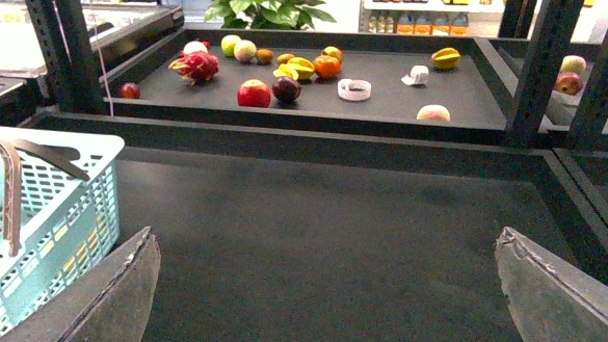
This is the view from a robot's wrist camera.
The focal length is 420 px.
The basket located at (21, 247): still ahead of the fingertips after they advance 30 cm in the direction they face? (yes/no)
no
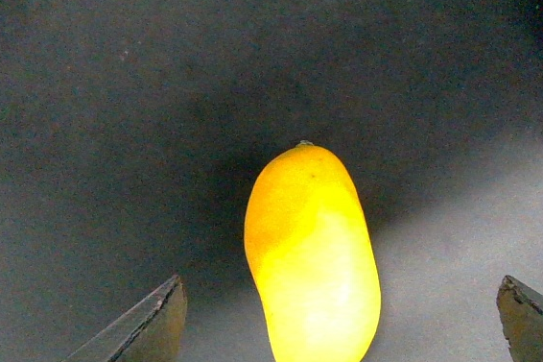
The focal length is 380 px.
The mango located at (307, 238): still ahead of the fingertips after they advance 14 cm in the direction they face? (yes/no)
no
